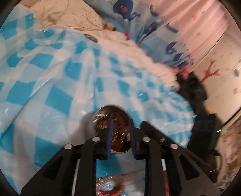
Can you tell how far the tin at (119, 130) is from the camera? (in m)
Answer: 0.179 m.
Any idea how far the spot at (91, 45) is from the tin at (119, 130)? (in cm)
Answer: 40.5 cm.
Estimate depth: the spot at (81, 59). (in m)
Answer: 0.237 m.
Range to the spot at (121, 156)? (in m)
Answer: 0.175 m.
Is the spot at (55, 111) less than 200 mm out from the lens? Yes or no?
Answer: Yes.
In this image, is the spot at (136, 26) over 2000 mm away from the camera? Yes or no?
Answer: No.
